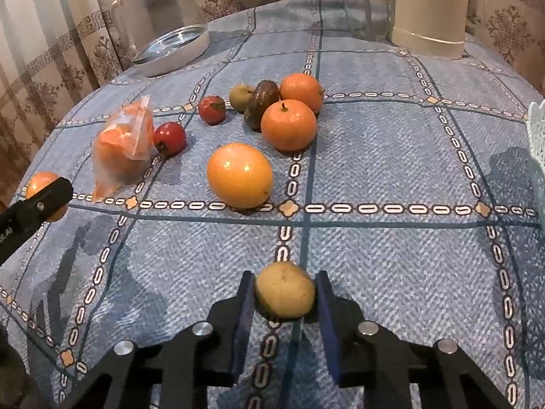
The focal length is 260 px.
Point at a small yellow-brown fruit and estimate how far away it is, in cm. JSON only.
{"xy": [284, 295], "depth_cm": 11.0}
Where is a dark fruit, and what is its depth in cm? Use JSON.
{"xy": [261, 103], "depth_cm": 19.3}
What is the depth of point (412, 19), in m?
0.262
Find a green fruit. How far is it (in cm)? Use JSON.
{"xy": [239, 97], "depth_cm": 22.3}
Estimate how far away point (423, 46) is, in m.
0.280
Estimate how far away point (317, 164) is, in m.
0.179
